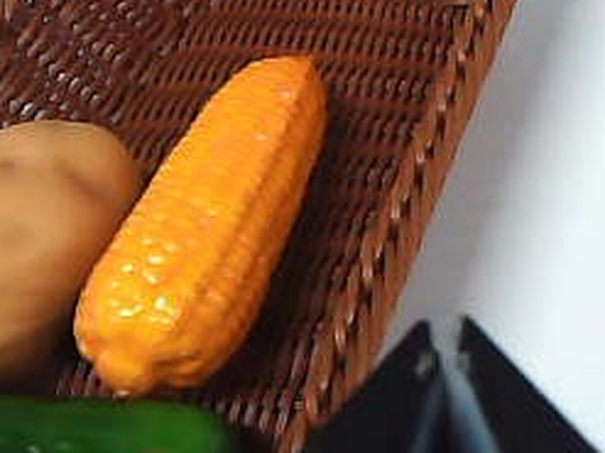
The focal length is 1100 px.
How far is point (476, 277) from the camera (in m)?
0.371
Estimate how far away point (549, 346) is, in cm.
34.9
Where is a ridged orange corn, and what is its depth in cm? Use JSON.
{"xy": [172, 297], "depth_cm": 30.8}
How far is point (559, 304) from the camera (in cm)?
35.8
